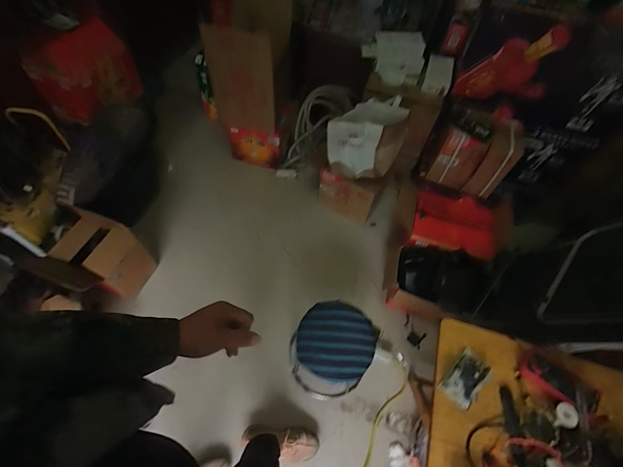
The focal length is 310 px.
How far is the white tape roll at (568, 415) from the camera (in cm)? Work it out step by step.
Endpoints: (566, 402), (567, 429)
True span ≈ 6.9 cm
Apparent span = √((567 − 566)² + (429 − 402)²) = 27 px
Depth = focal length × true span ÷ apparent span = 310 × 6.9 ÷ 27 = 79.2 cm
